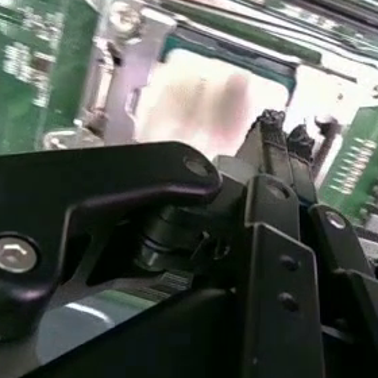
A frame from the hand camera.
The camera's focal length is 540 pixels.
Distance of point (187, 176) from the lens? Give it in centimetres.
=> 10.7
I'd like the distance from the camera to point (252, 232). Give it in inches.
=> 3.8
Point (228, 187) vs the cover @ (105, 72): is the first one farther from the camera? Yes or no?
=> no
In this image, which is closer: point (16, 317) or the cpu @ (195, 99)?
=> point (16, 317)
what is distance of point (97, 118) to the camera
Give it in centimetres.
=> 17.8
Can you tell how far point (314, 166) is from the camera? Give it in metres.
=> 0.180
